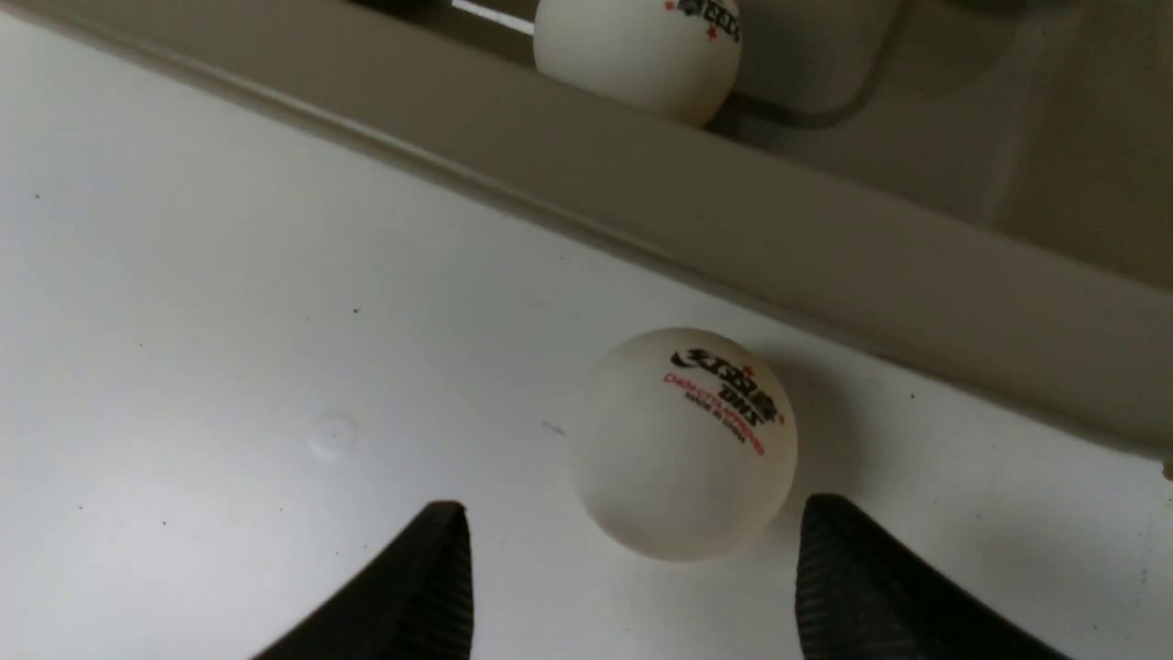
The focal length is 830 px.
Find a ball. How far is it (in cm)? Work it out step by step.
Location: (682, 436)
Opposite edges: (668, 329), (696, 559)
Size in the image = √((696 − 668)² + (559 − 329)²) = 232 px
Real size ≈ 3.7 cm
Depth = focal length × real size ÷ size in the image = 830 × 3.7 ÷ 232 = 13.2 cm
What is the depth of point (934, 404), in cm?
16.2
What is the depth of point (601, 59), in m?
0.147
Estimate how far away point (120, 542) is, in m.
0.174
